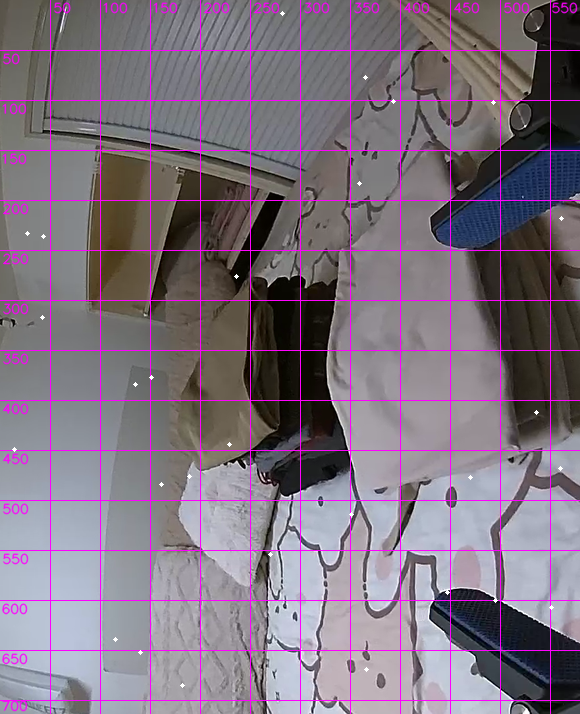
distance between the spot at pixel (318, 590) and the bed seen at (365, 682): 22 centimetres
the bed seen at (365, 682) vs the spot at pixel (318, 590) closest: the bed seen at (365, 682)
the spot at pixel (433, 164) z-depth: 38 centimetres
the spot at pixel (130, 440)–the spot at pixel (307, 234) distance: 97 centimetres
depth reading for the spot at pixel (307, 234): 104 centimetres
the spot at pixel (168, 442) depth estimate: 136 centimetres
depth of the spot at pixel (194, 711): 73 centimetres
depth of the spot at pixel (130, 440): 141 centimetres
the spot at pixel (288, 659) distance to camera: 69 centimetres
